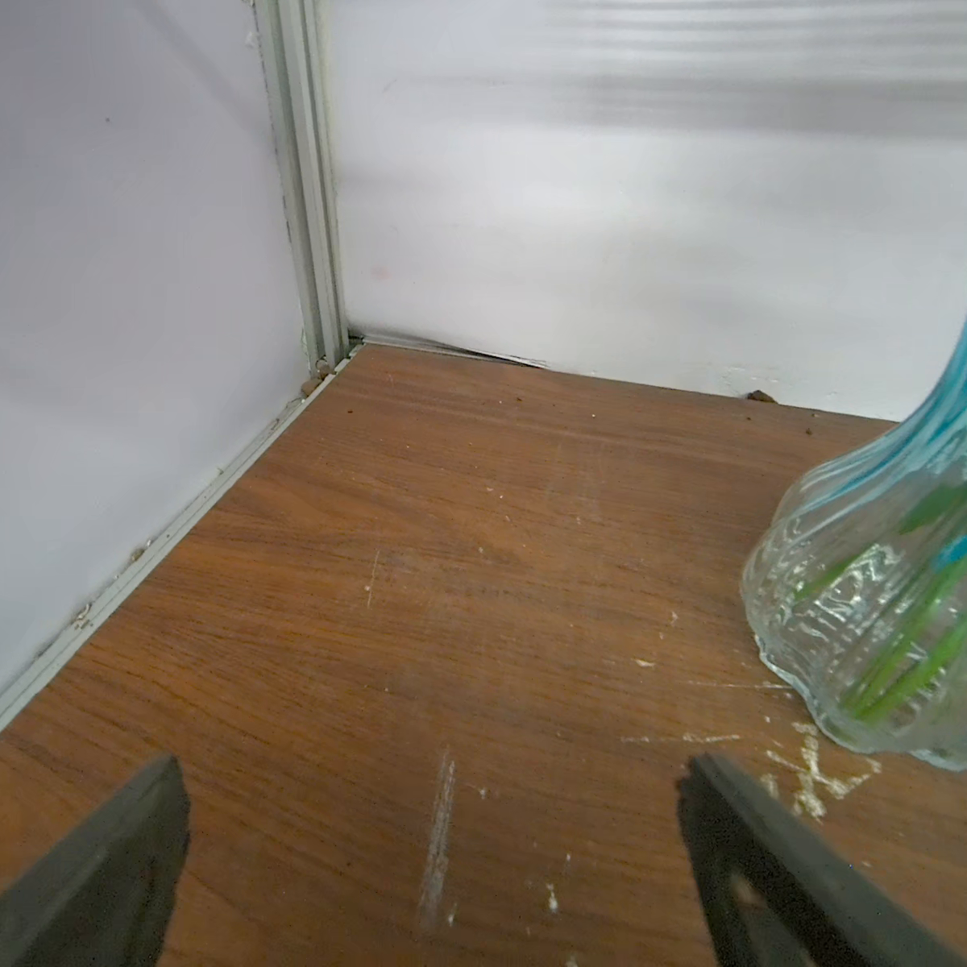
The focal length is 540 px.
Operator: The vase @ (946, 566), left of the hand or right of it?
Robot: right
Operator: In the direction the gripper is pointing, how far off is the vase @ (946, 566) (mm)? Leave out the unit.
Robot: 79
